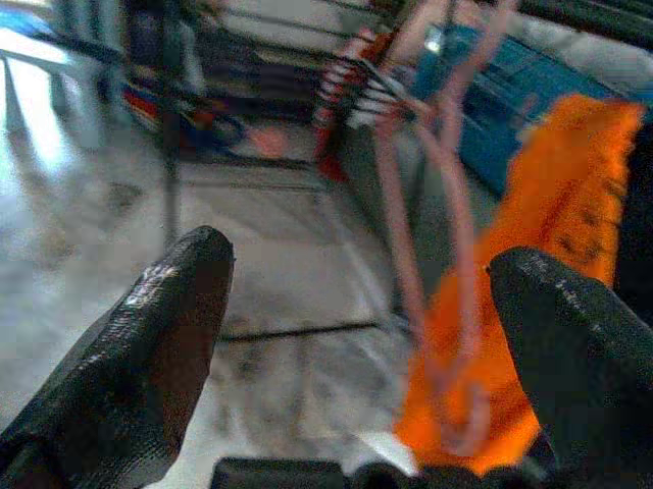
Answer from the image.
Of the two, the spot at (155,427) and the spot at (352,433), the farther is the spot at (352,433).
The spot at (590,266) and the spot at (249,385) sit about 72.6 centimeters from each other.
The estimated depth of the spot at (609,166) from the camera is 33.9 centimeters.
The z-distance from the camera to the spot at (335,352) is 99.0 centimeters.
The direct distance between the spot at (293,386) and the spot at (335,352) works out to 13.9 centimeters.
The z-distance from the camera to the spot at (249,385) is 87.6 centimeters.
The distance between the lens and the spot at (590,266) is 32.3 centimeters.
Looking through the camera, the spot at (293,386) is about 90.0 centimeters away.
